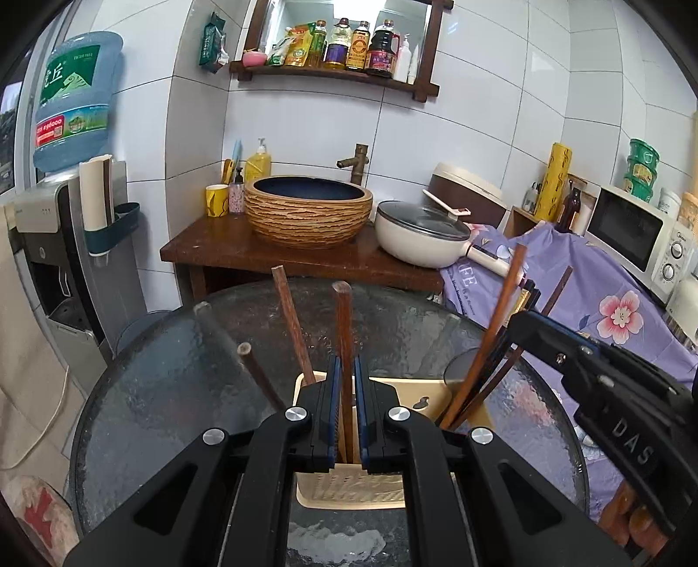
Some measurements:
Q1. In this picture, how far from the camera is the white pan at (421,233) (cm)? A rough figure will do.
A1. 64

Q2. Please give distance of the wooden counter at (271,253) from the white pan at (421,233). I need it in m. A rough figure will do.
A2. 0.38

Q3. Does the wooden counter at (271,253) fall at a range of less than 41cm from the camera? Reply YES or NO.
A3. NO

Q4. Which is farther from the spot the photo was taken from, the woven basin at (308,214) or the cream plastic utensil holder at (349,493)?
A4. woven basin

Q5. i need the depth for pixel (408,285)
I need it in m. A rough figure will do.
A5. 0.68

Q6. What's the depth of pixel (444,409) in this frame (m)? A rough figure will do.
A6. 0.21

